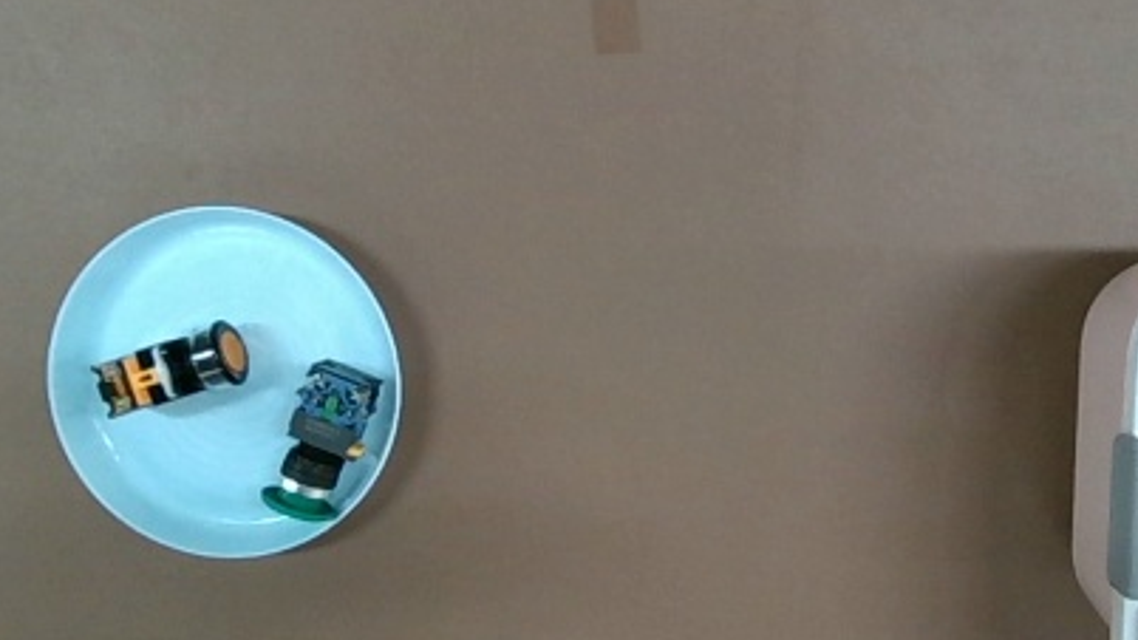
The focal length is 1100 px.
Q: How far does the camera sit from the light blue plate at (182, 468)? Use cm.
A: Roughly 59.1 cm.
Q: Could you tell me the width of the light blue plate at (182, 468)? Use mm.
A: Roughly 185 mm.
